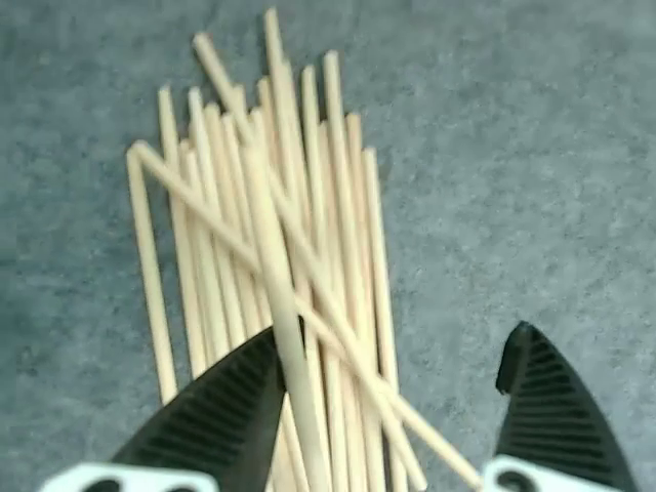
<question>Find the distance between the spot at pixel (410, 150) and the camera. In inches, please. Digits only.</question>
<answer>8.5</answer>
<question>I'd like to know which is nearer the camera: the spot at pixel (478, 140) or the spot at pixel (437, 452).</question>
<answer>spot at pixel (437, 452)</answer>
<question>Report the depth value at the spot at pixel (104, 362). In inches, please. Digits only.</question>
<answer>7.2</answer>
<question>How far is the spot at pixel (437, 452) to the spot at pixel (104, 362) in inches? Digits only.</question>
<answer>5.4</answer>
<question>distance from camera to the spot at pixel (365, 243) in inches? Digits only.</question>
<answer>7.8</answer>
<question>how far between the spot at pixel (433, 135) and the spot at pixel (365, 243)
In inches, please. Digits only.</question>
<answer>2.5</answer>
